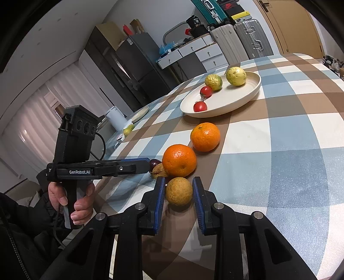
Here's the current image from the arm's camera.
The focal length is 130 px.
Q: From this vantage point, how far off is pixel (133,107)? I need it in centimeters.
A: It's 293cm away.
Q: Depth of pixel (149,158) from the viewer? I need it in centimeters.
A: Roughly 26cm from the viewpoint.
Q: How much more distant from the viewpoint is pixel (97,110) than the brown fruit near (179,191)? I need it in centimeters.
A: Roughly 286cm farther from the camera.
